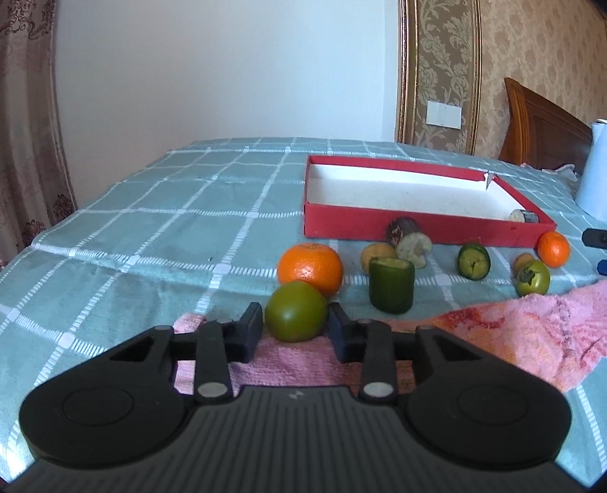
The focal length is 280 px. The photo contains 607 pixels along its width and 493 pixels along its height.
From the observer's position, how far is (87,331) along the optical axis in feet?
0.492

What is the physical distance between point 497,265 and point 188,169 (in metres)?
0.486

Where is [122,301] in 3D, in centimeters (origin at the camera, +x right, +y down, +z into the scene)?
(-12.9, 4.6, 18.0)

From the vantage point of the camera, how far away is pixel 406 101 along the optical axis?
83.2 centimetres

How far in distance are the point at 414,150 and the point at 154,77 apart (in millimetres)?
830

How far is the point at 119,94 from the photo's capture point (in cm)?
72.4

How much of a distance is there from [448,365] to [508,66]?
150.6 cm

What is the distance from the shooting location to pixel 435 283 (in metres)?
0.206

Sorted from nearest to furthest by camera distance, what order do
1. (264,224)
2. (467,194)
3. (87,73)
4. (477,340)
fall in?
(477,340) → (264,224) → (467,194) → (87,73)

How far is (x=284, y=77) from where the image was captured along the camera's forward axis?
0.823m

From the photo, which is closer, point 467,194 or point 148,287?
point 148,287

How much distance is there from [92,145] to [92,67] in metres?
0.291

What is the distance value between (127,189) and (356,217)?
36.5 cm

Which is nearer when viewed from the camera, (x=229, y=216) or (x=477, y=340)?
(x=477, y=340)

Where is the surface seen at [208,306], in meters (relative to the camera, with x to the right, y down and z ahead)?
(-0.060, 0.045, 0.184)

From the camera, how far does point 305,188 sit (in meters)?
0.284

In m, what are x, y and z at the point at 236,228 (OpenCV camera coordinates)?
(-0.061, -0.012, 0.284)

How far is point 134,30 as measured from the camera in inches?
24.71

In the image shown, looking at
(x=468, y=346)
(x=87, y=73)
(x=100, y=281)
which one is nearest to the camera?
(x=468, y=346)

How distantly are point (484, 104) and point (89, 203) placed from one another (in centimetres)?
140.0

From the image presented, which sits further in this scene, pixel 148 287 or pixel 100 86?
pixel 100 86

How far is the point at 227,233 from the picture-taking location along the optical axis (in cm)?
27.5

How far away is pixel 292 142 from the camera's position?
68.9 cm
